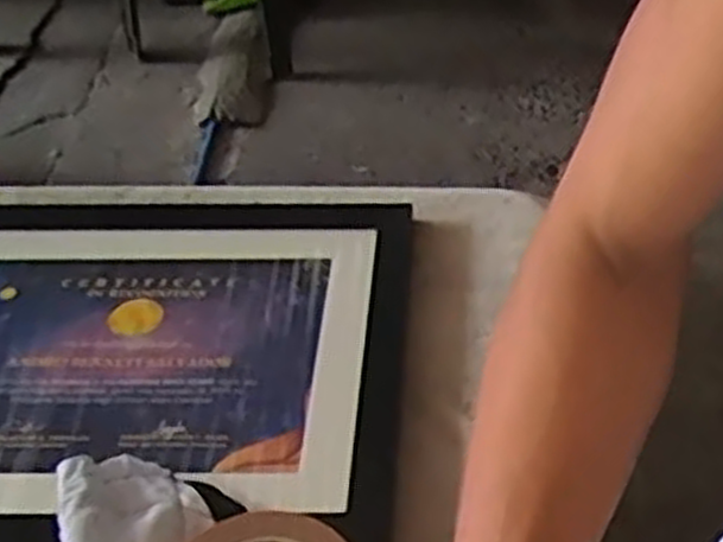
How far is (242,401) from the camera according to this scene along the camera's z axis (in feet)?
2.083

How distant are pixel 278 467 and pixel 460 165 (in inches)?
69.90

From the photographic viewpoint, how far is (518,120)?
7.615 ft

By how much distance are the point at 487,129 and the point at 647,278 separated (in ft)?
6.549

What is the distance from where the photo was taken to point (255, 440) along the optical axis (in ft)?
1.991

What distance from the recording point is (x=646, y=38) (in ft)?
1.021

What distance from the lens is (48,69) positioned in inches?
105.36

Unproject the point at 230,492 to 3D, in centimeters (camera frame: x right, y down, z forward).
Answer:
(-7.7, 13.4, 57.6)

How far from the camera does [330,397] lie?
0.627m

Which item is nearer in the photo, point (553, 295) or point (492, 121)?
point (553, 295)

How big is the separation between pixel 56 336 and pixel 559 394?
1.444 ft

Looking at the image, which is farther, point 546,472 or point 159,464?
point 159,464

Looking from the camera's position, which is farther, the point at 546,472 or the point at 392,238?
the point at 392,238

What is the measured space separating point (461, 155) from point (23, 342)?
5.704ft

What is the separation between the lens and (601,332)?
1.219 feet

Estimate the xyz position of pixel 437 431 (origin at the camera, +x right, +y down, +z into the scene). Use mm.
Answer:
(50, 104, 604)

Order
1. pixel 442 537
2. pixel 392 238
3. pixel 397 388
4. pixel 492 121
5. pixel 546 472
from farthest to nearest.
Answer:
pixel 492 121 > pixel 392 238 > pixel 397 388 > pixel 442 537 > pixel 546 472

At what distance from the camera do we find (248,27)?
274.1 cm

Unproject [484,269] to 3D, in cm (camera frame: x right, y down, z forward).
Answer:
(9.6, -0.1, 71.7)

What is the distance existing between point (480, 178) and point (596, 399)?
1.912 metres

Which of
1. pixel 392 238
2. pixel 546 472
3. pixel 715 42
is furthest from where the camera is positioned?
pixel 392 238

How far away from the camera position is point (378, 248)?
2.368ft

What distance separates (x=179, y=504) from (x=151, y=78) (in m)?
2.170
